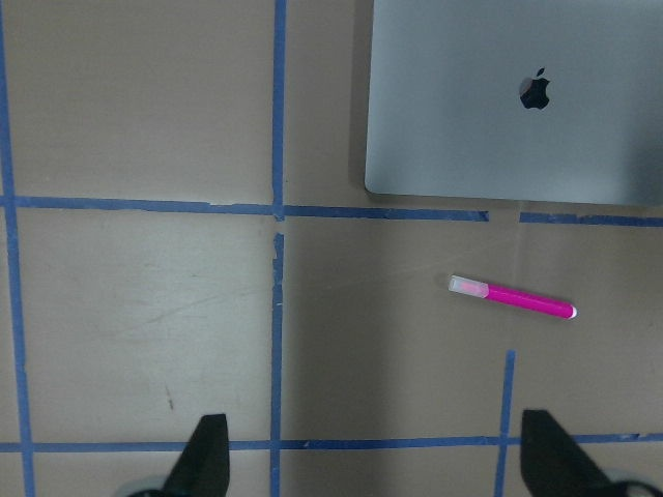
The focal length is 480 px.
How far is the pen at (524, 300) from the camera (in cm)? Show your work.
Physical size ≈ 13.5 cm
Edges: (449, 282), (577, 313)
Size in pixels = √((577 - 449)² + (313 - 282)²) = 132 px
Depth = focal length · physical size / size in pixels = 480 · 13.5 / 132 = 49.1 cm
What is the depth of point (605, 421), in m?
0.511
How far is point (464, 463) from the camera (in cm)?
50.7
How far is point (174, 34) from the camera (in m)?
0.424
